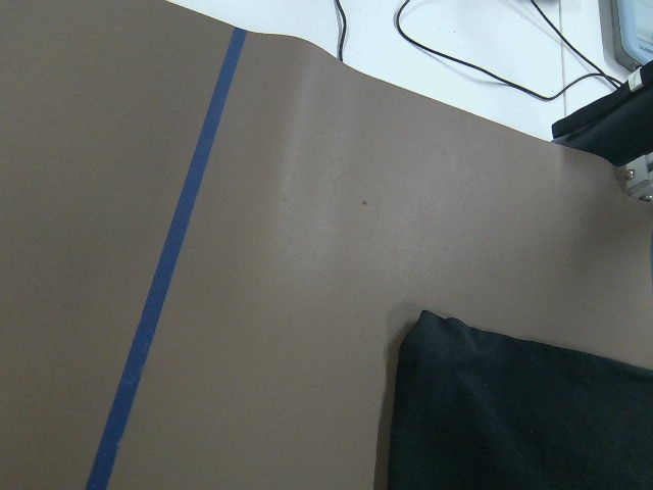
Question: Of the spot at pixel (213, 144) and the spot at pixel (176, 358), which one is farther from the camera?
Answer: It's the spot at pixel (213, 144).

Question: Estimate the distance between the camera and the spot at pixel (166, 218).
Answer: Estimated at 30.0 centimetres.

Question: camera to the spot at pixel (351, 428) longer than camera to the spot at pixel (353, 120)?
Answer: no

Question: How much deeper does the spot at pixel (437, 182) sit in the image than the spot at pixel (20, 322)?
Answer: I'd say 12.0 centimetres.

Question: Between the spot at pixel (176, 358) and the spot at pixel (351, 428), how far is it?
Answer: The distance is about 11.4 centimetres.

